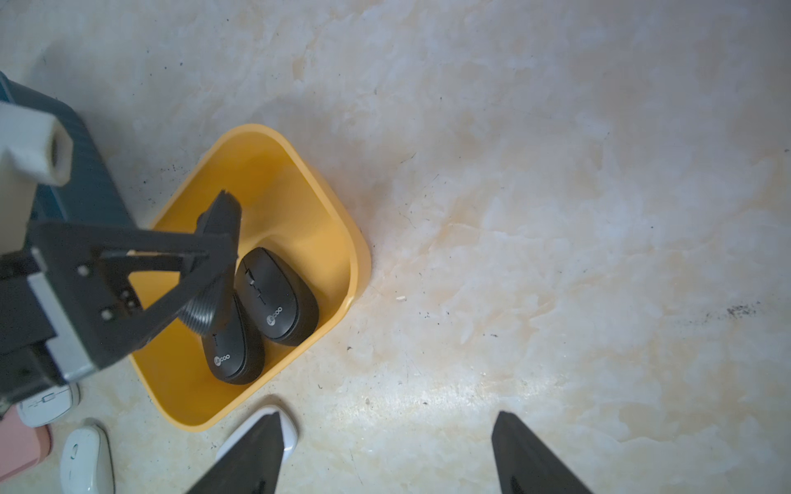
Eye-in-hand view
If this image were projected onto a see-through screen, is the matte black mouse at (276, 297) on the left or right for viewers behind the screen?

right

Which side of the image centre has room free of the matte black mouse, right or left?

right

